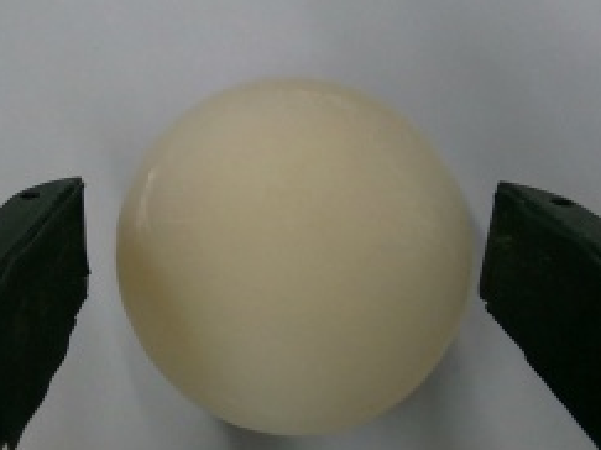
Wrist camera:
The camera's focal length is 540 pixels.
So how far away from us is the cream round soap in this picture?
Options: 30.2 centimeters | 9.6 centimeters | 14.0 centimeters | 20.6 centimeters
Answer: 9.6 centimeters
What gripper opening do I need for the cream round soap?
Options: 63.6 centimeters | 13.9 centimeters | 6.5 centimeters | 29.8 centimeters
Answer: 6.5 centimeters
